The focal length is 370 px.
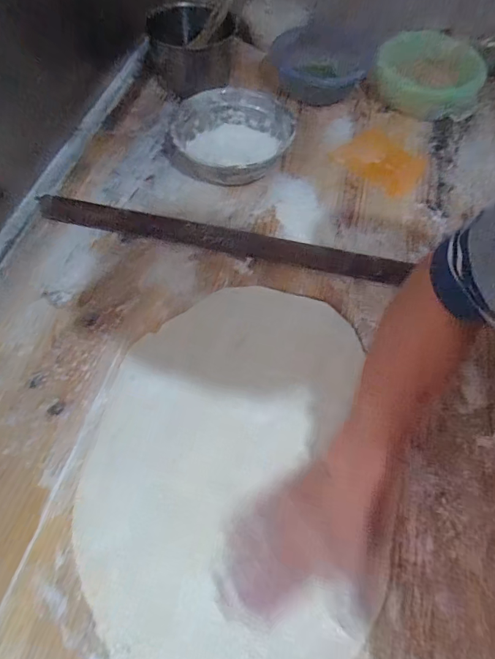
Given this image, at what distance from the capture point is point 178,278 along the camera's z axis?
515mm

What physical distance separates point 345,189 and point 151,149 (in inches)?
13.77

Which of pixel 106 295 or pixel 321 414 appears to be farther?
pixel 106 295

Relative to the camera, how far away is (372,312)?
50.2cm

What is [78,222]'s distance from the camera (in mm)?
541

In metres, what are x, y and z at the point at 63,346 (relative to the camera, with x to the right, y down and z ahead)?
(-0.235, 0.022, 0.459)

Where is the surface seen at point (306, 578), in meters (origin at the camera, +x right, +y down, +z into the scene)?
(0.052, 0.225, 0.342)

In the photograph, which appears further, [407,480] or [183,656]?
[407,480]

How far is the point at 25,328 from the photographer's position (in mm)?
467

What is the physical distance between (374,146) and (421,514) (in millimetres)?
599

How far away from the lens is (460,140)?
68.6 cm

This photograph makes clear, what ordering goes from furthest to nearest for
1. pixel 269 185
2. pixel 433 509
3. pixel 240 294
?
pixel 269 185, pixel 240 294, pixel 433 509

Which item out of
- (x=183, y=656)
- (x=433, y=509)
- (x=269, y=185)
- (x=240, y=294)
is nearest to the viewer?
(x=183, y=656)

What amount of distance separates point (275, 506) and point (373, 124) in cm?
68.9

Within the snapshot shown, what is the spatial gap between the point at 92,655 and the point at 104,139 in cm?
71.2

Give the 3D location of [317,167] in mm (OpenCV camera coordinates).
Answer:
(123, -286, 635)

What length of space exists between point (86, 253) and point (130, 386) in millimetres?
221

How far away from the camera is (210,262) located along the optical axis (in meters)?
0.527

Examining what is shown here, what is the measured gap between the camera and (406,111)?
699 mm

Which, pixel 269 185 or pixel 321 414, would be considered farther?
pixel 269 185

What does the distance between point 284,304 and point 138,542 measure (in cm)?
31.6

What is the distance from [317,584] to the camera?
0.345 m

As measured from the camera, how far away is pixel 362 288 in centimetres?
52.0
